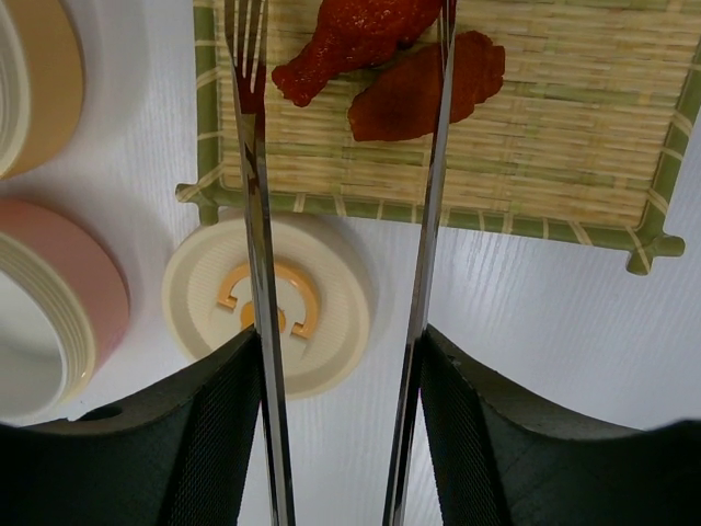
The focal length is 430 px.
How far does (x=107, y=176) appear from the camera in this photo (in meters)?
0.224

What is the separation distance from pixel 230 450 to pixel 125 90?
0.609 feet

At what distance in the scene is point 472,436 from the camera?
0.077m

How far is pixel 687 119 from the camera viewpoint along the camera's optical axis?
174mm

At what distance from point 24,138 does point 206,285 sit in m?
0.102

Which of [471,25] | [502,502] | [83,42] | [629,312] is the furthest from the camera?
[629,312]

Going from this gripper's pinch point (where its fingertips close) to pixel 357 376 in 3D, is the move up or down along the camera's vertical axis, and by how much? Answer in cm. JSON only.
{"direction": "down", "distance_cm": 4.7}

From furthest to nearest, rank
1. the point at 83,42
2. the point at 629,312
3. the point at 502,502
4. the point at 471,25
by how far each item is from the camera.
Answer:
1. the point at 629,312
2. the point at 83,42
3. the point at 471,25
4. the point at 502,502

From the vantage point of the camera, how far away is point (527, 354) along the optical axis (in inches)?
9.66

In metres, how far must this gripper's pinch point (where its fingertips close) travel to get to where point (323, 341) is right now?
0.092

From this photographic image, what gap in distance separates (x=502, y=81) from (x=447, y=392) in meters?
0.134

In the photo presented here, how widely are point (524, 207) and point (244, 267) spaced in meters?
0.139

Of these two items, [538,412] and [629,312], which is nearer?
[538,412]

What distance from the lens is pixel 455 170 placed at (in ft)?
0.650

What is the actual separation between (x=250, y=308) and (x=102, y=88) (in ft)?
0.424

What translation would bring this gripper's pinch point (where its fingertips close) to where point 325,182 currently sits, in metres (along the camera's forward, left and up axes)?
(0.054, 0.008, 0.060)

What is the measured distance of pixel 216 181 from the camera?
19.5 cm

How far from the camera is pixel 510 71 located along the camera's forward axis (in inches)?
7.06

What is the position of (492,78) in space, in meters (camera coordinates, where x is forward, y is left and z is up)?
(0.170, -0.057, 0.075)

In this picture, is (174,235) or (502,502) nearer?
(502,502)

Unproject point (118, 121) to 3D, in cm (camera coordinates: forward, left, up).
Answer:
(21.1, 11.5, 7.2)

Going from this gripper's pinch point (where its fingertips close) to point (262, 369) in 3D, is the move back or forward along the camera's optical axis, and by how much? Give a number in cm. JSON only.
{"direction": "back", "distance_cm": 2.3}

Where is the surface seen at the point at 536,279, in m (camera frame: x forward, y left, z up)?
(0.225, -0.098, -0.007)

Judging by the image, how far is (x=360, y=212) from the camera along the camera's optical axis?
20.7cm

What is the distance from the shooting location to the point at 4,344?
0.258 meters

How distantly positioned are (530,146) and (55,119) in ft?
0.693

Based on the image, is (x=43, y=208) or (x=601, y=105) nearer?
(x=601, y=105)
